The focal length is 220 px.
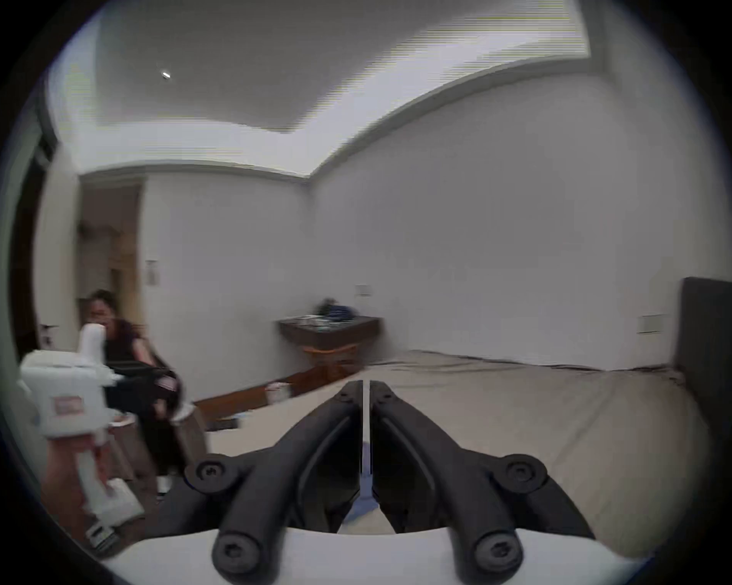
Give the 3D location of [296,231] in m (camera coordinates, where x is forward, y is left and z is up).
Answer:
(2.372, 0.794, 0.700)

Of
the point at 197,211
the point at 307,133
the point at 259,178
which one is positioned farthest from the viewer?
the point at 259,178

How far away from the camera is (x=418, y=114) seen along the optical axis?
1304mm

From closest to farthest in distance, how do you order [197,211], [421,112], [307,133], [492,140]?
[492,140]
[421,112]
[197,211]
[307,133]

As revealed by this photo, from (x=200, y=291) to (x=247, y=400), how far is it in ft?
3.853

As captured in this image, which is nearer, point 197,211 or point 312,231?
point 197,211

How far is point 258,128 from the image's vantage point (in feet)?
5.214

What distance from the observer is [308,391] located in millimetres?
2149

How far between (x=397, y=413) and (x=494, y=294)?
1349 millimetres

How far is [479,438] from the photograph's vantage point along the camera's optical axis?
583 millimetres

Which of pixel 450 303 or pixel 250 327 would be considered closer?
pixel 450 303

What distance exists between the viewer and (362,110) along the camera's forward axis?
5.012ft

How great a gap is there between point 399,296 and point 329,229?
113.0 cm

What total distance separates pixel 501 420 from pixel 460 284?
2.953ft

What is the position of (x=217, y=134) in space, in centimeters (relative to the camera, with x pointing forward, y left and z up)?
(146.1, 147.6, 158.2)

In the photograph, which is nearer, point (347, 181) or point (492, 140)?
point (492, 140)

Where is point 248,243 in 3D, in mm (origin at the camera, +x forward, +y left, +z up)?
(2014, 1207, 510)

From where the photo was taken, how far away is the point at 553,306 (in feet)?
3.018

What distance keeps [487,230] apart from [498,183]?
311 mm

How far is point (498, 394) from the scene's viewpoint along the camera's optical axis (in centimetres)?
82.5

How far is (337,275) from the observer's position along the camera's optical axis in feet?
7.450

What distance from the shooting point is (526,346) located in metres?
1.051

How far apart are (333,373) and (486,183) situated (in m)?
1.655
